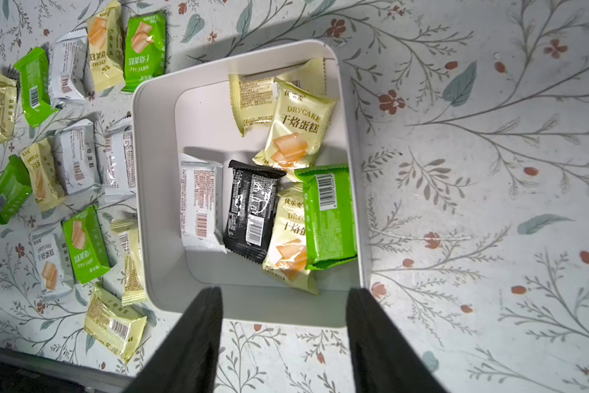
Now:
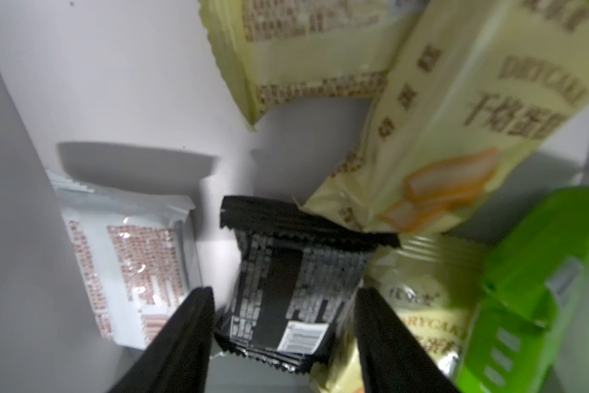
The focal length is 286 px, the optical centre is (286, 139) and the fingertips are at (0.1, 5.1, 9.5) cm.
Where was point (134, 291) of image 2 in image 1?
[196, 201]
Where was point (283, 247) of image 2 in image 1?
[245, 172]
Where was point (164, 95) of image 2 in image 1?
[219, 128]
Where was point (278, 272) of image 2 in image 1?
[244, 183]
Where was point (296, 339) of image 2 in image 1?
[252, 228]
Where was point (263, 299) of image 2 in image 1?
[239, 197]
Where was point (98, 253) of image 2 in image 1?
[188, 183]
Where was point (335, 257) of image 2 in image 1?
[263, 179]
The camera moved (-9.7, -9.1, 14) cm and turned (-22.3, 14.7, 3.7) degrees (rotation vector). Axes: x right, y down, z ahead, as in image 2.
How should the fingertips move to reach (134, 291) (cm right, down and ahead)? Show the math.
Match in image 1: (196, 201)
Lens distortion: small
Without the rotation = (196, 201) rotated by (22.3, -14.7, -3.7) degrees = (108, 97)
Shift in y = 97 - 291 = -194 px
Pixels from centre = 97 - 139 = -42 px
Depth = (focal length * move down - pixels from centre * move ahead) / shift = (286 * (-9.1) - (-42) * 14) / (-194) = (-2602.6 - (-588)) / (-194) = -2014.6 / (-194) = 10.4 cm
Right of the camera ≈ -5.5 cm
Down from the camera ≈ 5.2 cm
From the fingertips = (right, down, depth) - fingertips = (-5.5, 5.2, 10.4) - (0.1, 5.1, 9.5) = (-5.6, 0.1, 0.9) cm
Between the fingers? no
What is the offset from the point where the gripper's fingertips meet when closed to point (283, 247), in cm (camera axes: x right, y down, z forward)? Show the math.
Match in image 1: (245, 172)
Lens distortion: small
Without the rotation = (245, 172) rotated by (22.3, -14.7, -3.7) degrees = (161, 62)
Shift in y = 62 - 247 = -185 px
Pixels from centre = 62 - 139 = -77 px
Depth = (focal length * move down - pixels from centre * move ahead) / shift = (286 * (-9.1) - (-77) * 14) / (-185) = (-2602.6 - (-1078)) / (-185) = -1524.6 / (-185) = 8.2 cm
Right of the camera ≈ -0.1 cm
Down from the camera ≈ 2.9 cm
From the fingertips = (right, down, depth) - fingertips = (-0.1, 2.9, 8.2) - (0.1, 5.1, 9.5) = (-0.2, -2.2, -1.3) cm
Between the fingers? no
